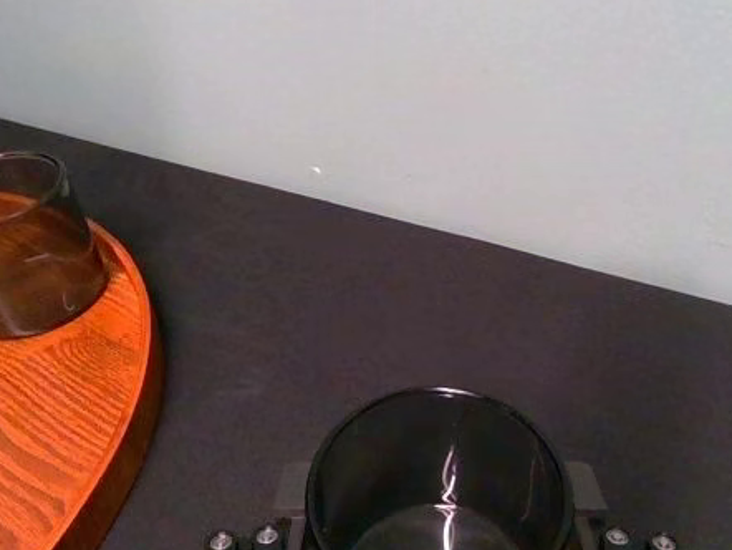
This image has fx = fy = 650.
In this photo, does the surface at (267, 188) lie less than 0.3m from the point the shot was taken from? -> no
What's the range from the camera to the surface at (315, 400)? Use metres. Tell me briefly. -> Depth: 0.272m.
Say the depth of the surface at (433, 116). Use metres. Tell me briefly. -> 0.339m.
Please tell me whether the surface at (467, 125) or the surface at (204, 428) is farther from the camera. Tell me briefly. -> The surface at (467, 125) is the more distant one.
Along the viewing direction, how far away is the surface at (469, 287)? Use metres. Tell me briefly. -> Estimated at 0.325m.
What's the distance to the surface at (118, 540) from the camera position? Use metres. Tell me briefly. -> It's 0.227m away.
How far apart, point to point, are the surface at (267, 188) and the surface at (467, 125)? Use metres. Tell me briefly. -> My estimate is 0.146m.
